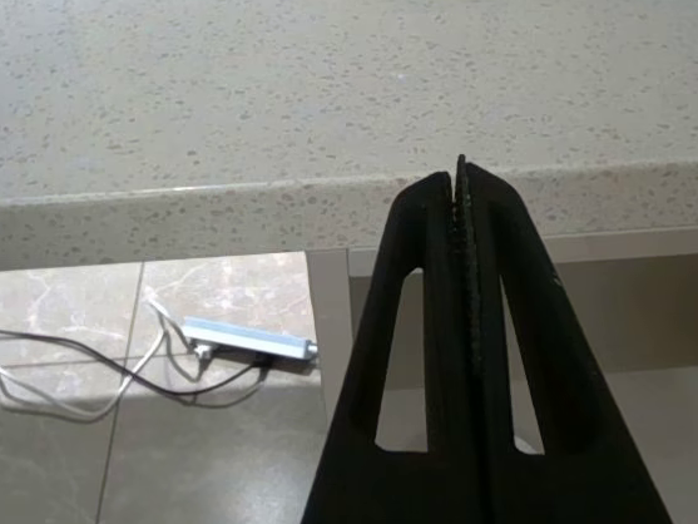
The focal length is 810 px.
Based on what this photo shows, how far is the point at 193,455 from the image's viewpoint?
4.315 ft

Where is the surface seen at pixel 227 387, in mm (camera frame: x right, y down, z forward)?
(-205, 213, 1397)

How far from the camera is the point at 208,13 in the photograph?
0.43m

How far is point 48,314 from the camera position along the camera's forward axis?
1526 millimetres

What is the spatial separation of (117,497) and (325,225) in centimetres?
106.7

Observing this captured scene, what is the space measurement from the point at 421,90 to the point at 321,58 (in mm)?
58

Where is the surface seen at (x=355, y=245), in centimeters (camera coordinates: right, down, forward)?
(0.3, -0.7, 34.4)

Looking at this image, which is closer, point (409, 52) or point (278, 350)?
point (409, 52)

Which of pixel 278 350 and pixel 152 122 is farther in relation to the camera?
pixel 278 350

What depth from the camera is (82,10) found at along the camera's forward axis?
0.44 meters

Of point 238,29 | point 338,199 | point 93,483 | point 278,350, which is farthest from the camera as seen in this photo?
point 278,350

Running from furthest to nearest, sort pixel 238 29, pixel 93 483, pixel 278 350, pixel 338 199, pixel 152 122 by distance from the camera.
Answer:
pixel 278 350, pixel 93 483, pixel 238 29, pixel 152 122, pixel 338 199

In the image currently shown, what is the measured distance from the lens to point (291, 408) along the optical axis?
137.2cm

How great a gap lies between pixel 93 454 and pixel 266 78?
1.08 metres

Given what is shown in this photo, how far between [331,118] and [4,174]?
0.457 ft

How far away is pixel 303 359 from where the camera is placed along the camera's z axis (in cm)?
141.8

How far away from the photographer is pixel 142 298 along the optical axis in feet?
5.05

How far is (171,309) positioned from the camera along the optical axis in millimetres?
1517

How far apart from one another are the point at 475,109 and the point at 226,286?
1232 millimetres

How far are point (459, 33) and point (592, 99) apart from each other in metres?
0.08

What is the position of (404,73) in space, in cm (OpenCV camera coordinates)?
(2.6, -9.0, 38.4)

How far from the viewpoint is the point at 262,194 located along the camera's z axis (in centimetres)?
32.9

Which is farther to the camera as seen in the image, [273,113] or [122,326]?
[122,326]
